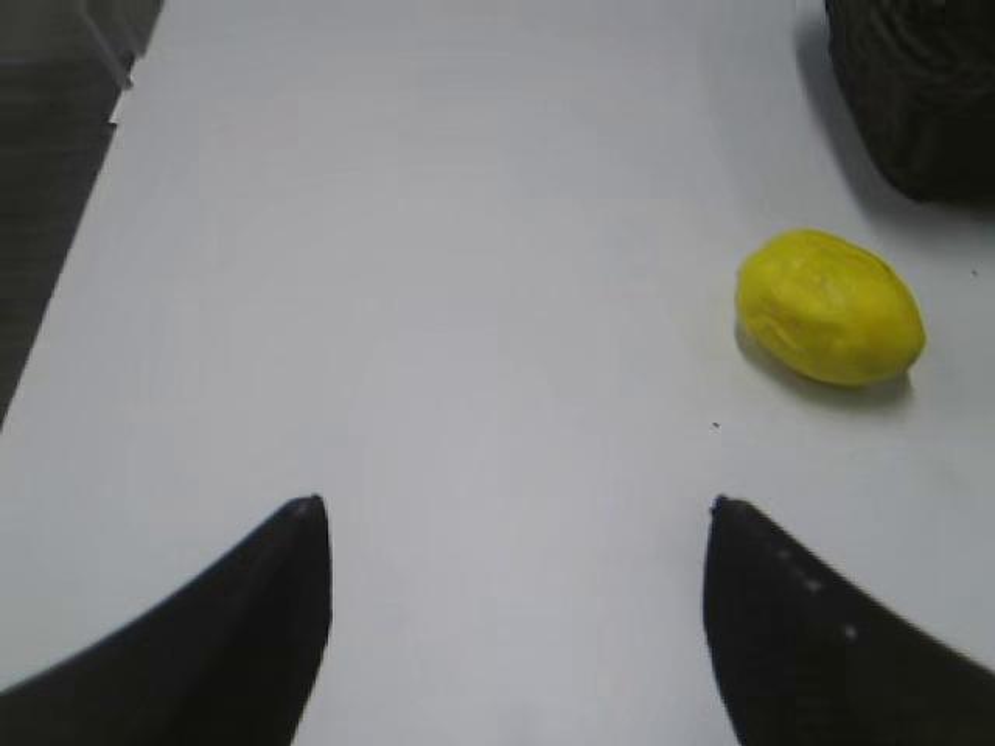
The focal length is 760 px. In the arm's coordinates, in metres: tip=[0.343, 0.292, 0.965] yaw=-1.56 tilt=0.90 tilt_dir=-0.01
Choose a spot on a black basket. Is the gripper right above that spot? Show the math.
Black basket: at (913, 61)
Spot straight below the gripper: (492, 710)
Error right in the picture ≈ 0.191 m
Error up in the picture ≈ 0.269 m
Picture right, in the arm's axes = (cos(yaw), sin(yaw)) = (cos(-1.56), sin(-1.56)) = (0.011, -1.000)
Picture up, in the arm's axes = (-sin(yaw), cos(yaw)) = (1.000, 0.011)
Move = error right × picture right + error up × picture up = 0.191 × (0.011, -1.000) + 0.269 × (1.000, 0.011) = (0.271, -0.188) m
Target = tip + move = (0.343, 0.292) + (0.271, -0.188) = (0.614, 0.104) m
Distance to move = √(0.271² + (-0.188)²) = 0.330 m
Lined up (within 0.02 m)? 0.330 ≥ 0.02, so no
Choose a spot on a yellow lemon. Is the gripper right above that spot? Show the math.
Yellow lemon: at (820, 302)
Spot straight below the gripper: (492, 710)
Error right in the picture ≈ 0.139 m
Error up in the picture ≈ 0.158 m
Picture right, in the arm's axes = (cos(yaw), sin(yaw)) = (cos(-1.56), sin(-1.56)) = (0.011, -1.000)
Picture up, in the arm's axes = (-sin(yaw), cos(yaw)) = (1.000, 0.011)
Move = error right × picture right + error up × picture up = 0.139 × (0.011, -1.000) + 0.158 × (1.000, 0.011) = (0.160, -0.137) m
Target = tip + move = (0.343, 0.292) + (0.160, -0.137) = (0.503, 0.155) m
Distance to move = √(0.160² + (-0.137)²) = 0.211 m
Lined up (within 0.02 m)? 0.211 ≥ 0.02, so no
